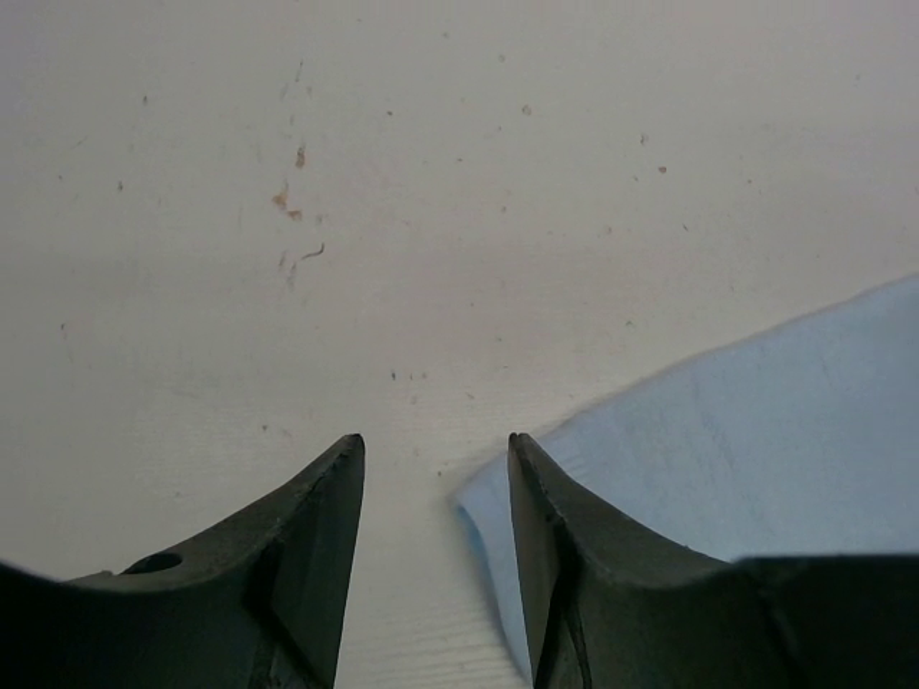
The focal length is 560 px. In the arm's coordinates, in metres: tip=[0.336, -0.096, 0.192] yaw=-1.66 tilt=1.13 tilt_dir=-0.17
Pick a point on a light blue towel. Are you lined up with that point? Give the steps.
Light blue towel: pixel (773, 444)
Going straight down, the gripper lands at: (400, 478)
Error right in the image ≈ 0.244 m
Error up in the image ≈ 0.023 m
Image right, in the arm's axes = (cos(yaw), sin(yaw)) = (cos(-1.66), sin(-1.66)) = (-0.089, -0.996)
Image up, in the arm's axes = (-sin(yaw), cos(yaw)) = (0.996, -0.089)
Move = error right * image right + error up * image up = 0.244 * (-0.089, -0.996) + 0.023 * (0.996, -0.089) = (0.001, -0.245) m
Target = tip + move = (0.336, -0.096) + (0.001, -0.245) = (0.337, -0.341) m
Distance to move = sqrt(0.001^2 + (-0.245)^2) = 0.245 m
Lined up (within 0.02 m)? 0.245 >= 0.02, so no
